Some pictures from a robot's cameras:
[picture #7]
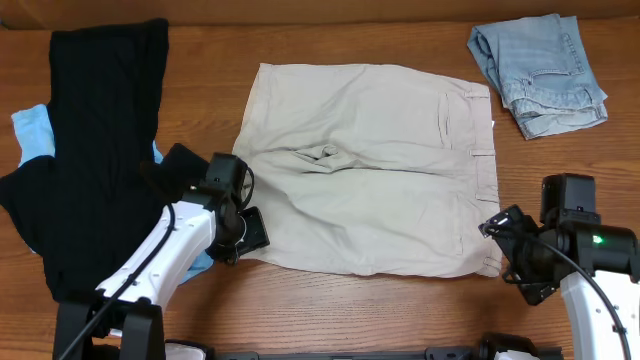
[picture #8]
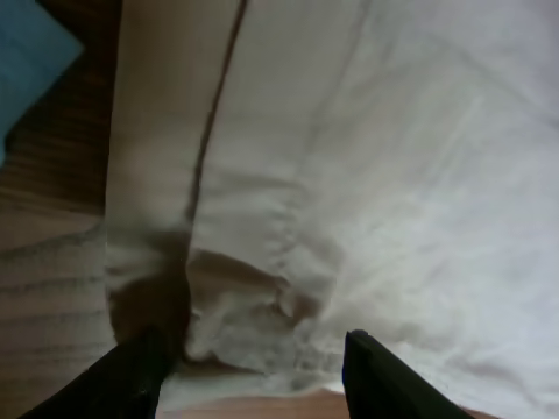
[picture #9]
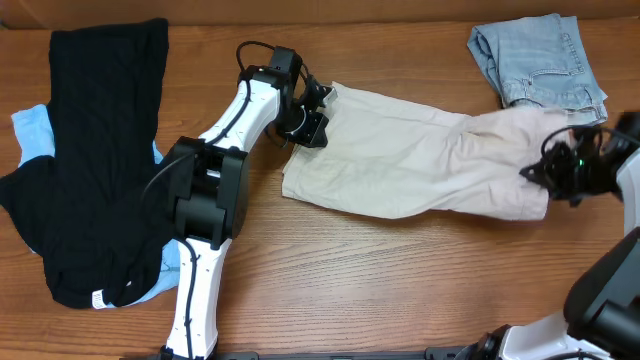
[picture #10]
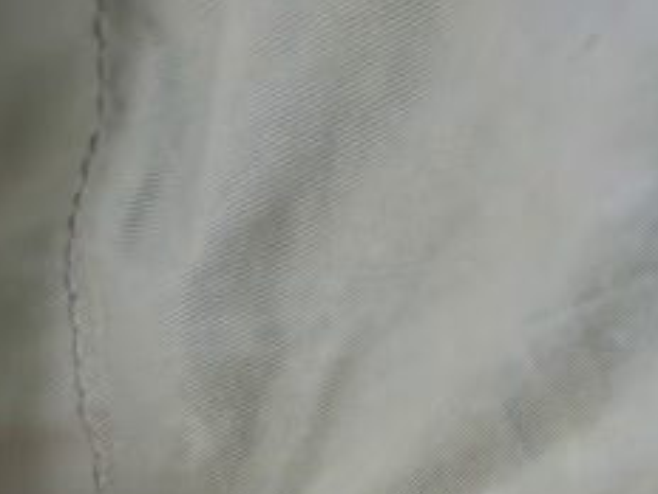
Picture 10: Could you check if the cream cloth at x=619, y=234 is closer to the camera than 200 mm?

yes

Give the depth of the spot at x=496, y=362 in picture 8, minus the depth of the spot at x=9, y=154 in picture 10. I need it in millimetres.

89 mm

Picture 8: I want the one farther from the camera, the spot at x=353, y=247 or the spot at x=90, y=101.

the spot at x=353, y=247

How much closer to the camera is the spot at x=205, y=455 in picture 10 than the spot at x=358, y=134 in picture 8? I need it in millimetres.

20 mm

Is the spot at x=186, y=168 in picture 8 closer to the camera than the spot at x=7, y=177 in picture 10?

no

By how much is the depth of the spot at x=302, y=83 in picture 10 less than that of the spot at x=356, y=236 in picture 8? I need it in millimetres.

30 mm

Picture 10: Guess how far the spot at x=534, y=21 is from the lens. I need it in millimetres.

approx. 115 mm

